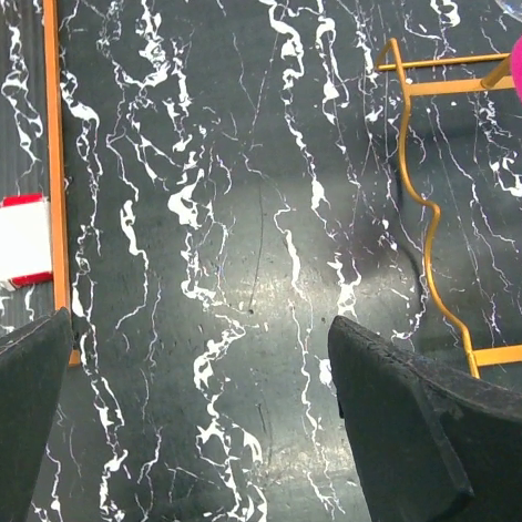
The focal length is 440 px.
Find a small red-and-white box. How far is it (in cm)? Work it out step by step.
Location: (22, 216)
Opposite edges: (19, 196), (24, 285)
Size in pixels = sqrt((24 - 19)^2 + (285 - 196)^2) = 89 px
Real size: about 7.9 cm
Distance from the camera = focal length * real size / size in pixels = 440 * 7.9 / 89 = 39.1 cm
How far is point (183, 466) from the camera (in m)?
0.36
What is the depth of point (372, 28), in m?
0.44
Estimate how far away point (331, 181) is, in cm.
40.9
